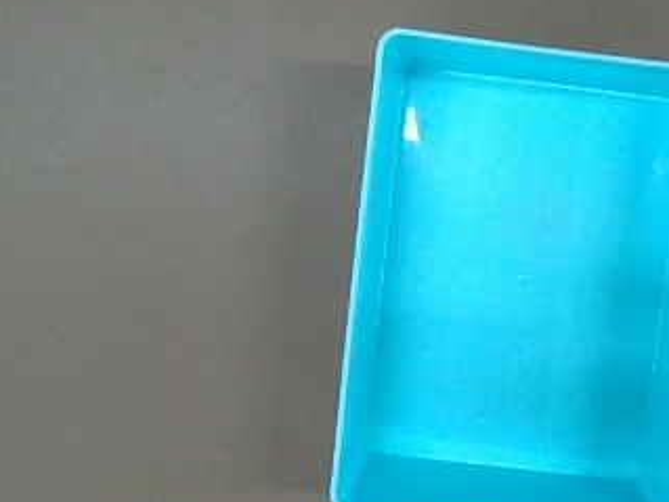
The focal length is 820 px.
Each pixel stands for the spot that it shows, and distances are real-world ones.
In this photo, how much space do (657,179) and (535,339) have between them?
155mm

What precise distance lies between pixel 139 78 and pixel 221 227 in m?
0.127

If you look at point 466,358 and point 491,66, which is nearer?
point 491,66

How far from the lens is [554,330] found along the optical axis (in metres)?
0.615

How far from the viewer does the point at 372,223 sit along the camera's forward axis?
0.565m

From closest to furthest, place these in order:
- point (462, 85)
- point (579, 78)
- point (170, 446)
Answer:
point (579, 78)
point (462, 85)
point (170, 446)

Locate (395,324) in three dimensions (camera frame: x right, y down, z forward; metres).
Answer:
(0.048, 0.057, 0.634)

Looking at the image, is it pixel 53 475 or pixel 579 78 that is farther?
pixel 53 475

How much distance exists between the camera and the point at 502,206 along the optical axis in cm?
61.4

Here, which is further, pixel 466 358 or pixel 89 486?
pixel 89 486

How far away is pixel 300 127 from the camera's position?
63.3cm

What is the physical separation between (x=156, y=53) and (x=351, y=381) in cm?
29.0

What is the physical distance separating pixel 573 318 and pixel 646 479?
137 mm

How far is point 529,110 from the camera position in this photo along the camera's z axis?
0.606 metres

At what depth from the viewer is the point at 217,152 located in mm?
644

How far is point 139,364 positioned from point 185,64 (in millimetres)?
234

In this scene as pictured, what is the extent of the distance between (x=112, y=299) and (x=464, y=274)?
0.274 m

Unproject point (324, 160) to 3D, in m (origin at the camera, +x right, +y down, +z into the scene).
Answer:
(-0.006, -0.069, 0.632)

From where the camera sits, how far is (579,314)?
0.612m

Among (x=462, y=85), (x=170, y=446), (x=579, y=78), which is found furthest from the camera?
(x=170, y=446)

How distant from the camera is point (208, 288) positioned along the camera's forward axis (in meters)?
0.654

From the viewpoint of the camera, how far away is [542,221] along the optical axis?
2.003ft

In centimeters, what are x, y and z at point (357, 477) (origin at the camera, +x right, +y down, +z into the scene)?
(1.8, 16.5, 59.5)
